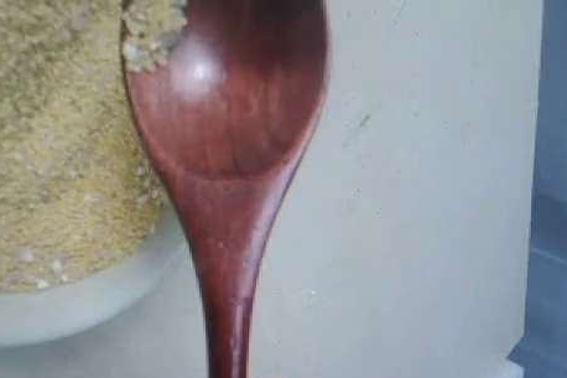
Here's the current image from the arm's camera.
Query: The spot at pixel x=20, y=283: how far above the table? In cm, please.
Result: 4.6 cm
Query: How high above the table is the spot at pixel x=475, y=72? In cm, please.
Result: 0.0 cm
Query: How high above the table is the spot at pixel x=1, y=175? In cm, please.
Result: 4.4 cm
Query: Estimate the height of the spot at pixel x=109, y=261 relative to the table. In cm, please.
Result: 4.7 cm
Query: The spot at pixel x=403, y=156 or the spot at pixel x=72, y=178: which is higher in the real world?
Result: the spot at pixel x=72, y=178
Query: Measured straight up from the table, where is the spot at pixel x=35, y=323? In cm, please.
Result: 5.4 cm
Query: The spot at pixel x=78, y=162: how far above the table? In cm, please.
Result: 3.8 cm
